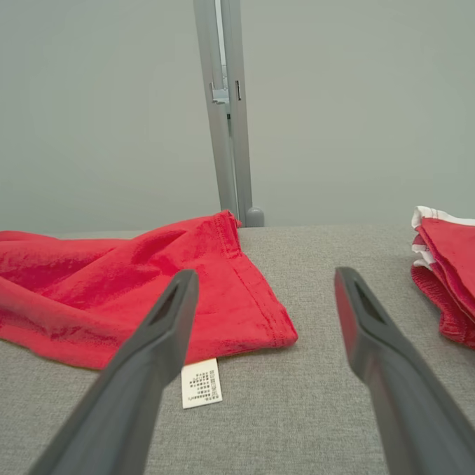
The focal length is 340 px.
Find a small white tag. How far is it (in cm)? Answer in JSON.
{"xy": [202, 391], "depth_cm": 23.2}
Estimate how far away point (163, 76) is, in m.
0.560
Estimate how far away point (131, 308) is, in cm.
30.0
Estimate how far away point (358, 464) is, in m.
0.191
